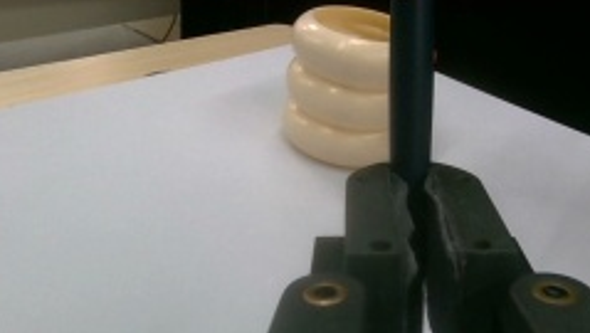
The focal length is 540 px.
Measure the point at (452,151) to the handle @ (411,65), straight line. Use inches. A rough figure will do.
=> 15
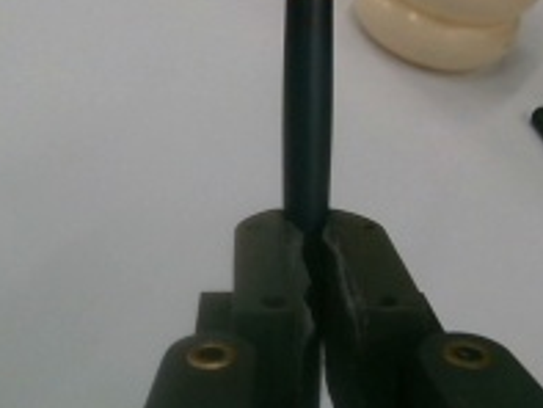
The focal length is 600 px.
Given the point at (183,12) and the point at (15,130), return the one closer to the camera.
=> point at (15,130)
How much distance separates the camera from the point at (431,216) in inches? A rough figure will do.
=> 11
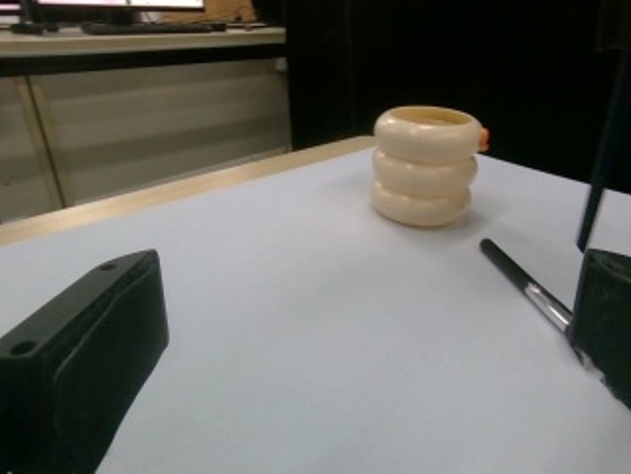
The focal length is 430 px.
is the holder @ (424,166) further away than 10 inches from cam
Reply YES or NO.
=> YES
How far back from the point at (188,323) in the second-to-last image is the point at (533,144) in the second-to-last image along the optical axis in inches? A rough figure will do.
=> 4
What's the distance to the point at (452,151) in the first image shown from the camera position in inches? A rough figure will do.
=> 18
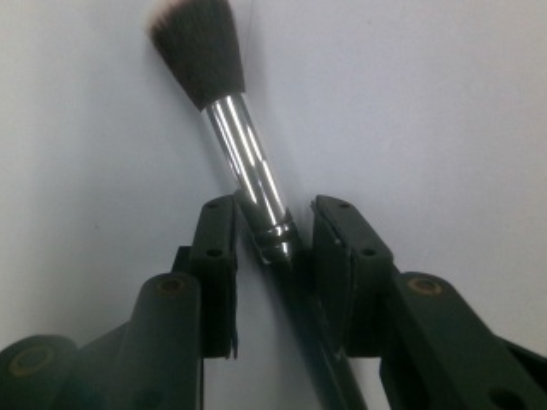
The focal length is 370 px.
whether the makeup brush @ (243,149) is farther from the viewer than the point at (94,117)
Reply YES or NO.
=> NO
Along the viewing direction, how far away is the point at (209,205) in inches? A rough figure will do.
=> 3
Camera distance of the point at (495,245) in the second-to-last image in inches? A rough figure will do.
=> 14
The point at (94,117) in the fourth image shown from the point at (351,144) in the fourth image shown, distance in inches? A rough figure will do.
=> 3
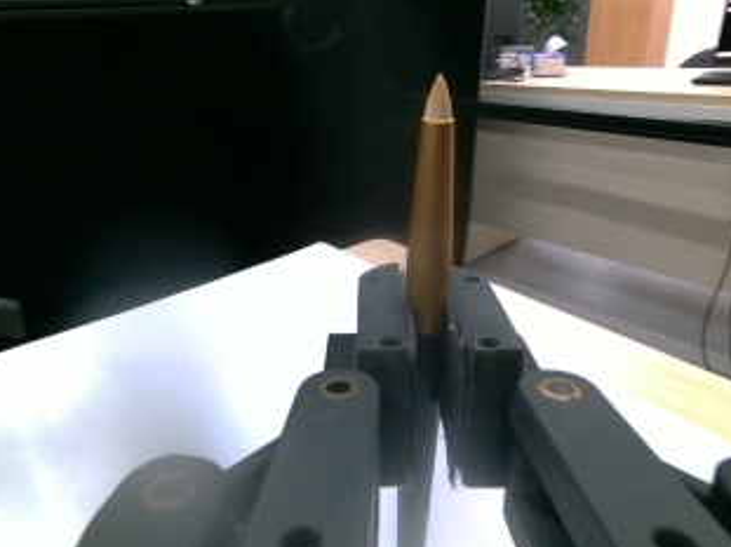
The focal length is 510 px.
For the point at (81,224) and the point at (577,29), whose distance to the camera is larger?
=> point at (577,29)
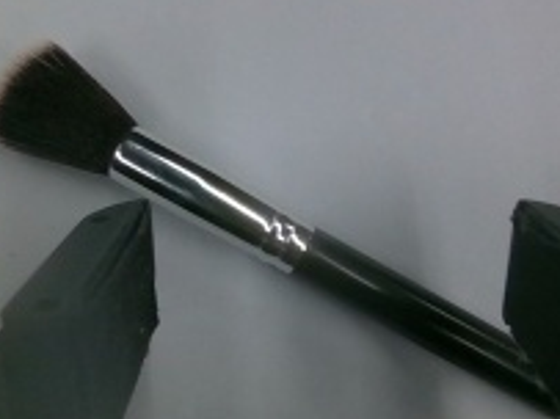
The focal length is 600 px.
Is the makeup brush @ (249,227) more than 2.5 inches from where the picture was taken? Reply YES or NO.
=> YES
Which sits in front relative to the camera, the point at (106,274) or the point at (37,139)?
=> point at (106,274)
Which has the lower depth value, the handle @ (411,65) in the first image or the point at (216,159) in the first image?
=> handle @ (411,65) in the first image
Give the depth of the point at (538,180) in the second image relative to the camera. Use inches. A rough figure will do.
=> 12
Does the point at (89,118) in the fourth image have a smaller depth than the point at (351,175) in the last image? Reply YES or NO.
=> YES
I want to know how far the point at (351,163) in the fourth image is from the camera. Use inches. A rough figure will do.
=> 4
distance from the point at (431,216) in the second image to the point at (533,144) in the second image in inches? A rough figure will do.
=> 4
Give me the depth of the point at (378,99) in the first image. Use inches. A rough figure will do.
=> 14
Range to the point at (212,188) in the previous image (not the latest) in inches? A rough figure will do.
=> 49
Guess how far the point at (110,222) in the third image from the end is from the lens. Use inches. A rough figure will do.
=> 4
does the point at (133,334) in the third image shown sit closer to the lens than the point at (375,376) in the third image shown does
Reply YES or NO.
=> YES
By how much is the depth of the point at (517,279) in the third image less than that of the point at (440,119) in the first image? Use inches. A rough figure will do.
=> 7
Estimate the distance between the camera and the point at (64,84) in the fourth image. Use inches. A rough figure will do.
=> 4
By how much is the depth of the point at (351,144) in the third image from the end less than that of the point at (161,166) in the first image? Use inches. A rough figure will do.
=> 10
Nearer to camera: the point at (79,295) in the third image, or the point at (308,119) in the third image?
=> point at (79,295) in the third image
